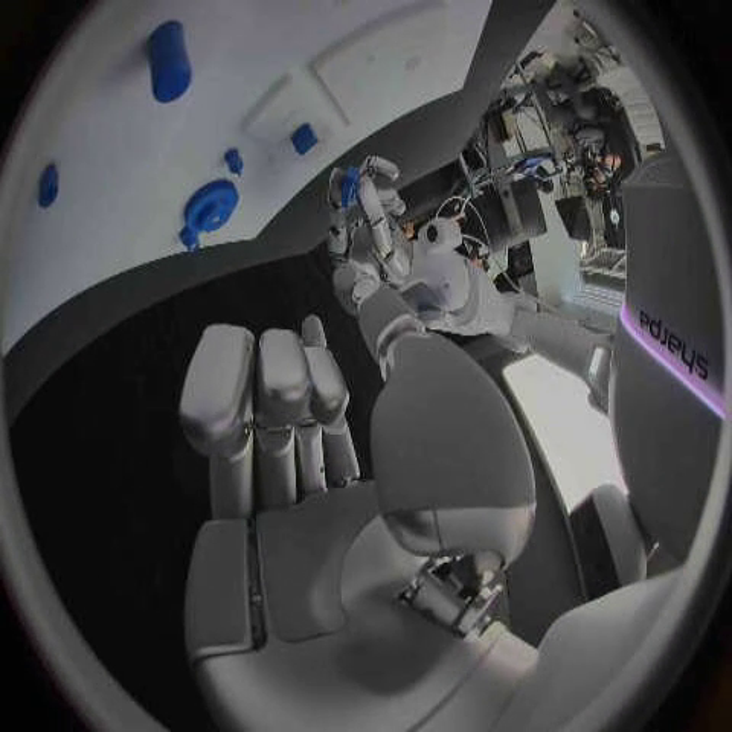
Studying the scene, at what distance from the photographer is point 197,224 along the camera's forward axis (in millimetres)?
155

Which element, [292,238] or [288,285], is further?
[288,285]

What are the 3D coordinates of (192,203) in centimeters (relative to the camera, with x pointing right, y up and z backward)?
(-15.9, 12.3, -13.4)

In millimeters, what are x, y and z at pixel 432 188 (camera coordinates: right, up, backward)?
(458, 899, -1079)

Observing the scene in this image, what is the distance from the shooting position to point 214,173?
0.418 ft

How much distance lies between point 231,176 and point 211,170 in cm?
2.9

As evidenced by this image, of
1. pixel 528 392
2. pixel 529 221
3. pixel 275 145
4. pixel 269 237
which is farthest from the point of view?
pixel 528 392

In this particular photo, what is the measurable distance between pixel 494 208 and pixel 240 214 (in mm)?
1255

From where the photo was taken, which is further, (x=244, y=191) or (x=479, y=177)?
(x=479, y=177)

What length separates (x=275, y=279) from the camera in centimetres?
92.5

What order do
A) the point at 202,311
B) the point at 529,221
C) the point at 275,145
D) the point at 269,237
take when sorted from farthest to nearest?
the point at 529,221 → the point at 202,311 → the point at 269,237 → the point at 275,145

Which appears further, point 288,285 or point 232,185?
point 288,285

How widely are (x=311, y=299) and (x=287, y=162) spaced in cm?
101.6

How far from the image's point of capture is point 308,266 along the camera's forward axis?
1208 millimetres

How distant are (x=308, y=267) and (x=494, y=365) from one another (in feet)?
7.41

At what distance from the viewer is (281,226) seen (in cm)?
35.1

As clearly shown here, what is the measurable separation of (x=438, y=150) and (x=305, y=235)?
1.240ft

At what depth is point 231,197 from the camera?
15.9 cm

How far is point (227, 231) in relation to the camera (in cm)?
23.2

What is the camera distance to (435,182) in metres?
1.06

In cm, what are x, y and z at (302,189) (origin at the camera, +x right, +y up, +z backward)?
(-9.0, 22.0, -27.2)

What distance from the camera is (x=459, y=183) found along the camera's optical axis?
3.152 feet

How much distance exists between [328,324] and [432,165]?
96.4 cm
